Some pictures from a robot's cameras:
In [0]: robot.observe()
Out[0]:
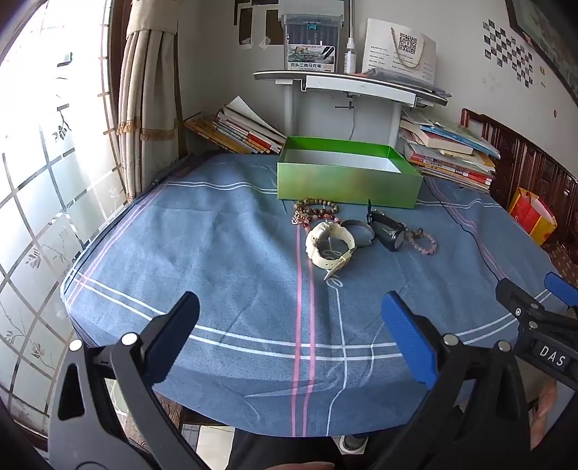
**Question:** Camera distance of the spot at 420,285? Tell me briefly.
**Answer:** It's 24.9 centimeters away.

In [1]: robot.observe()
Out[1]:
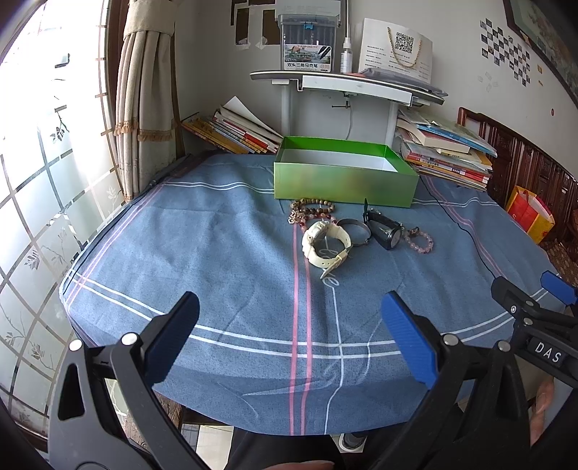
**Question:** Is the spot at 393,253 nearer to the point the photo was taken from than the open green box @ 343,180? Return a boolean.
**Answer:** True

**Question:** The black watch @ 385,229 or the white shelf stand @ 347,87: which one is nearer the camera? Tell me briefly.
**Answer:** The black watch.

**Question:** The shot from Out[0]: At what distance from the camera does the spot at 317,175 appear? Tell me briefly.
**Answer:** Looks like 37.7 centimeters.

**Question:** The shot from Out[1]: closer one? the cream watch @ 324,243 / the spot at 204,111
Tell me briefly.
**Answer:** The closer one is the cream watch @ 324,243.

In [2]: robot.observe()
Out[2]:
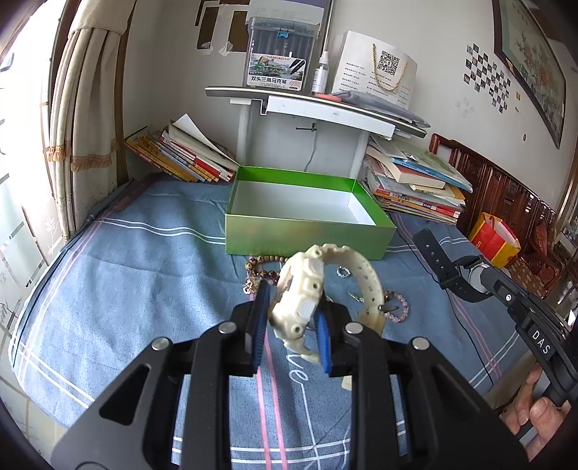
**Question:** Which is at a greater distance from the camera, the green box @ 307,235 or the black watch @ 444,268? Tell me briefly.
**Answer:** The more distant is the green box.

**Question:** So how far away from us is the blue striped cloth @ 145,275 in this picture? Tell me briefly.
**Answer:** The depth is 26.7 centimeters.

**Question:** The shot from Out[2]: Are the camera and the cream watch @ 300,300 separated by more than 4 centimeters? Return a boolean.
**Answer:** True

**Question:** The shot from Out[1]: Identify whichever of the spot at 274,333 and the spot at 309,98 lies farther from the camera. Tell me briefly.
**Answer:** I'd go with the spot at 309,98.

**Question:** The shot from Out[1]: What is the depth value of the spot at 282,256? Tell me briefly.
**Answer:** 29.2 centimeters.

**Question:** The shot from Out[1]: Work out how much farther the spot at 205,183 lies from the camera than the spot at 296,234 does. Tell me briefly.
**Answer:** That's about 13.6 centimeters.

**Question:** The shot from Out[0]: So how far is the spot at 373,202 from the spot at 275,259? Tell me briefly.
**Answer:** ~22.9 centimeters

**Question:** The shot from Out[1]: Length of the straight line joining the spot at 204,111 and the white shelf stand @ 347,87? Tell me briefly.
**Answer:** ~52.6 centimeters

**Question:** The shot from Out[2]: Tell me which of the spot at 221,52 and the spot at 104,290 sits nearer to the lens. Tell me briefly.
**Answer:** The spot at 104,290 is nearer.

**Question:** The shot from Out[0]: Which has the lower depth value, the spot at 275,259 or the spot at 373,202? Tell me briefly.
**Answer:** That's the spot at 275,259.

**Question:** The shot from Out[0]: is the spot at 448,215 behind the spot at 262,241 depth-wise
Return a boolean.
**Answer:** True

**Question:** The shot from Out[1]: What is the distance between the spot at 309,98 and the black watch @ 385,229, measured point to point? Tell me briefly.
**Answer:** Looks like 55.7 centimeters.

